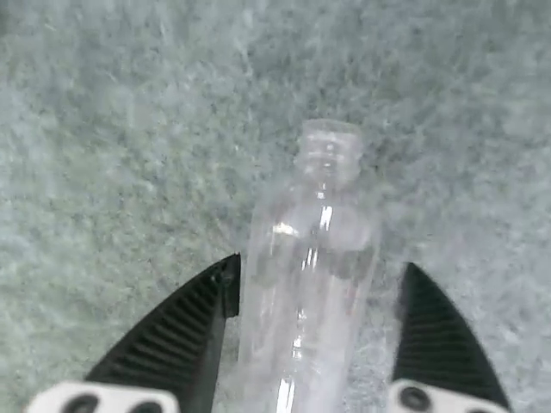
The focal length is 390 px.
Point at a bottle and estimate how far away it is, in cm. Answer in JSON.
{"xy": [312, 254], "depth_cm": 14.8}
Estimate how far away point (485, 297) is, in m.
0.159
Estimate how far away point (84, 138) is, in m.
0.135
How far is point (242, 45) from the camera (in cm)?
12.2
